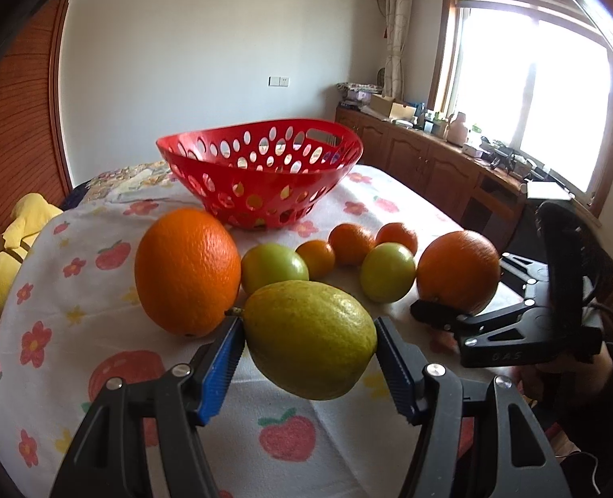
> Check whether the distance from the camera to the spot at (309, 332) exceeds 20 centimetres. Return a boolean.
False
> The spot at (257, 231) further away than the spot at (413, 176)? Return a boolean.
False
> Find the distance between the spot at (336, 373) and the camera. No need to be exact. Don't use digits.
Nine centimetres
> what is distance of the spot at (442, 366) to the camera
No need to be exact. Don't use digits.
Seven centimetres
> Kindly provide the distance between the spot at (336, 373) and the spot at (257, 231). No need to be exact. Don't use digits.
Twenty-one centimetres
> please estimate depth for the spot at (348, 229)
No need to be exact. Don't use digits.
Twenty-three centimetres
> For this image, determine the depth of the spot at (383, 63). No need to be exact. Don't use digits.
One hundred eighty-four centimetres
